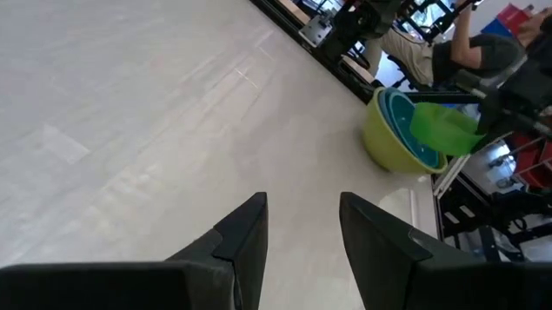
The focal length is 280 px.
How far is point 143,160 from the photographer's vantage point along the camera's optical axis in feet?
0.90

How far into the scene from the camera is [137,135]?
28.5cm

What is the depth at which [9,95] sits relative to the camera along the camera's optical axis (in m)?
0.24

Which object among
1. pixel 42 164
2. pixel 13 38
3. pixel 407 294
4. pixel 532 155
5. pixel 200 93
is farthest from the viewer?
pixel 532 155

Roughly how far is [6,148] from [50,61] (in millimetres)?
104

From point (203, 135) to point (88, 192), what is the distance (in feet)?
0.45

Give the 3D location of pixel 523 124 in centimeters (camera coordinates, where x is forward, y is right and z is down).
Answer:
(40.0, 35.8, -4.4)

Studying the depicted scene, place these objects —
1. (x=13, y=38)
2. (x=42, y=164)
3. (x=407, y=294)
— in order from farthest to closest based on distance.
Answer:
(x=13, y=38) → (x=42, y=164) → (x=407, y=294)

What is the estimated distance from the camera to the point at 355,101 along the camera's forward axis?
0.64 m

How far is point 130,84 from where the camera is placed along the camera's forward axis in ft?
1.03

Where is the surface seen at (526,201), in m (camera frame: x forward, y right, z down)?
(0.597, 0.541, 0.101)

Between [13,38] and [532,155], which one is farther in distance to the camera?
[532,155]

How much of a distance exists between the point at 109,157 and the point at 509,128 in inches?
20.67

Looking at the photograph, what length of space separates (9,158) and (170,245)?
138 millimetres

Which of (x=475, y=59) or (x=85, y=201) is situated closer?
(x=85, y=201)

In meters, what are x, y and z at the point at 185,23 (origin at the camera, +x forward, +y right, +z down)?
(0.429, -0.138, -0.200)

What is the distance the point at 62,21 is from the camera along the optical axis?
304 millimetres

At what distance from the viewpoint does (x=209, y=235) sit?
0.07 meters

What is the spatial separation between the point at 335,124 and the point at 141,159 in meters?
0.36

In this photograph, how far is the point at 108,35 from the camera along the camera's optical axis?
0.33m

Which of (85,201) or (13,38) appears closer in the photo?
(85,201)

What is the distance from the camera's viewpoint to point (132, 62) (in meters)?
0.33

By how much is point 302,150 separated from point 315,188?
0.06m
